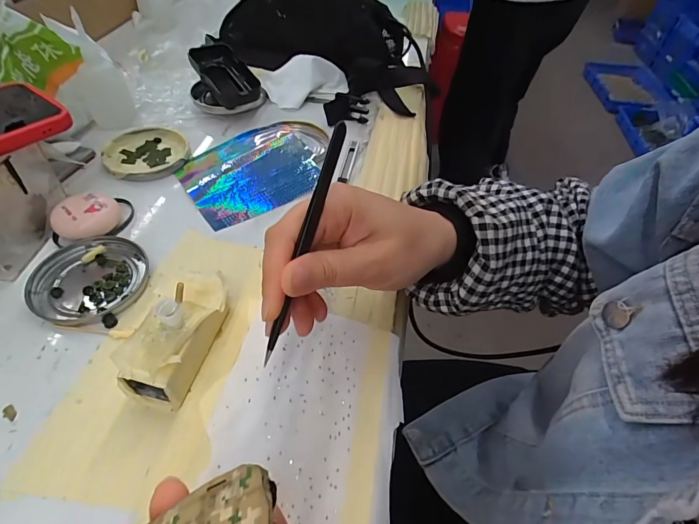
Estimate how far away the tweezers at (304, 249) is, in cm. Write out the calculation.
Edge pixels: (344, 121), (264, 364)
Real size parallel to the image plane ≈ 13.4 cm
Size in the image = √((344 - 264)² + (364 - 121)²) = 256 px
Focal length ≈ 390 px
Depth = focal length · real size / size in the image = 390 · 13.4 / 256 = 20.4 cm
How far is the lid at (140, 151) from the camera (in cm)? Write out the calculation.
Edge pixels: (101, 160), (190, 148)
Real size parallel to the image plane ≈ 9.2 cm
Size in the image = √((190 - 101)² + (160 - 148)²) = 90 px
Depth = focal length · real size / size in the image = 390 · 9.2 / 90 = 39.9 cm
